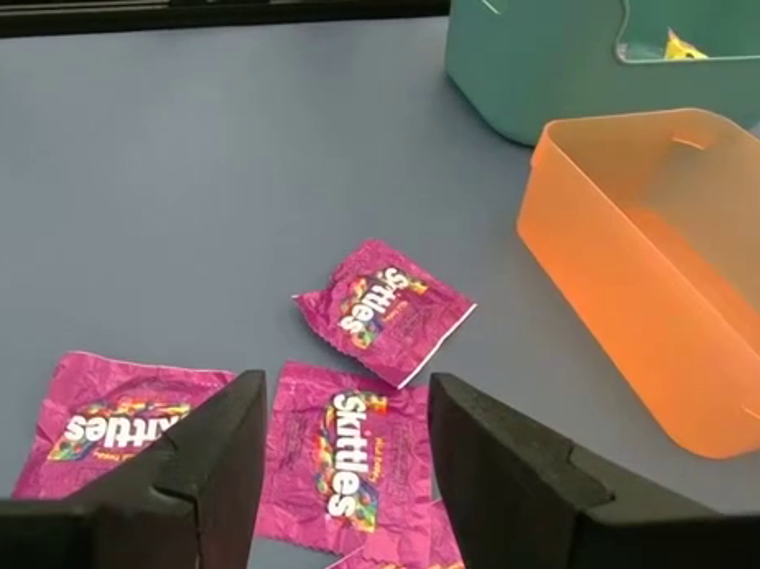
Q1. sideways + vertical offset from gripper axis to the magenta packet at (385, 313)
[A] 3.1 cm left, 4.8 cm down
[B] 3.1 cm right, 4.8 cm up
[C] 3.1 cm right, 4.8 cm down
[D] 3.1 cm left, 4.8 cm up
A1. C

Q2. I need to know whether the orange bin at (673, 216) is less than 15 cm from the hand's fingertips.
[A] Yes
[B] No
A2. B

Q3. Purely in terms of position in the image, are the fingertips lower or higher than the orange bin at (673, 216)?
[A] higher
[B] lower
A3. B

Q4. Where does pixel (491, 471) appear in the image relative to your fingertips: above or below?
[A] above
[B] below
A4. B

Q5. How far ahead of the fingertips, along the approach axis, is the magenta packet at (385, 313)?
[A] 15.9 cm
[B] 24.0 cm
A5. A

